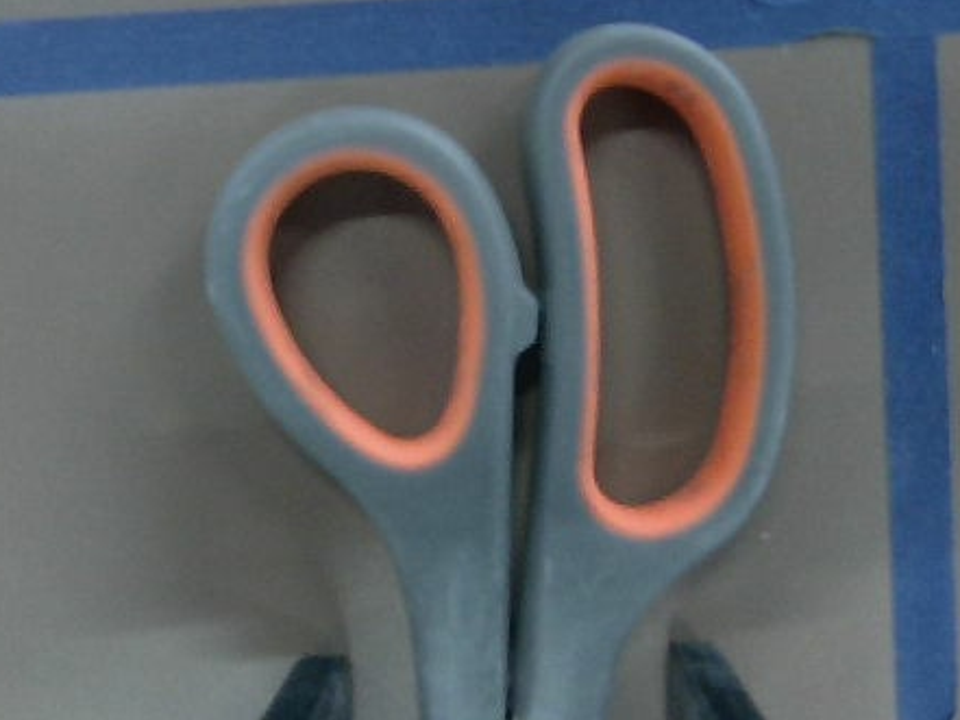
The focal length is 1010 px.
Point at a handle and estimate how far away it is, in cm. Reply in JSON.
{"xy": [604, 555], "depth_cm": 13.9}
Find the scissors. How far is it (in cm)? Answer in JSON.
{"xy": [512, 681], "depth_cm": 14.3}
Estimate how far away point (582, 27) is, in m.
0.14
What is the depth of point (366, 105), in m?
0.14
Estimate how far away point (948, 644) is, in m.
0.15
